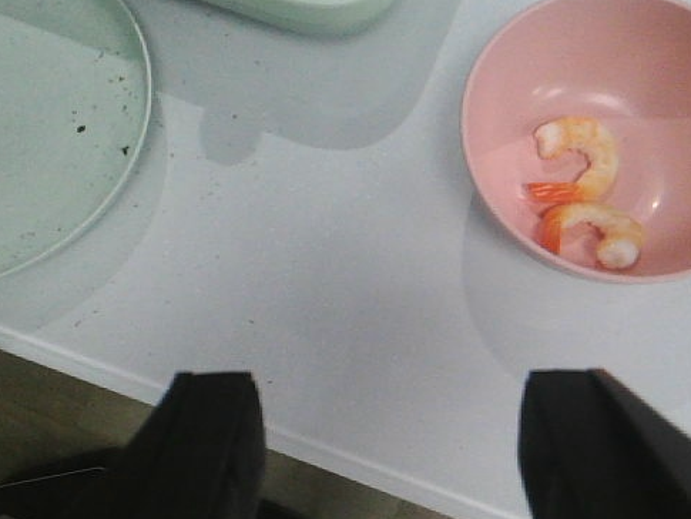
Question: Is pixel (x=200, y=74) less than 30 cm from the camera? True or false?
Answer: False.

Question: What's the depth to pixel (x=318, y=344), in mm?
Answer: I'd say 327 mm.

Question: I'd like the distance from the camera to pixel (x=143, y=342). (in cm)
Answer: It's roughly 33.1 cm from the lens.

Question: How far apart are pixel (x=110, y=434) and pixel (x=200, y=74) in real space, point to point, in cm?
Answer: Straight line: 84.9 cm.

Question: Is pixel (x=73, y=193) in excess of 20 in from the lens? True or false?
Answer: False.

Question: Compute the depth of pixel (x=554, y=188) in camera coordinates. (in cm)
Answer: Its depth is about 32.4 cm.

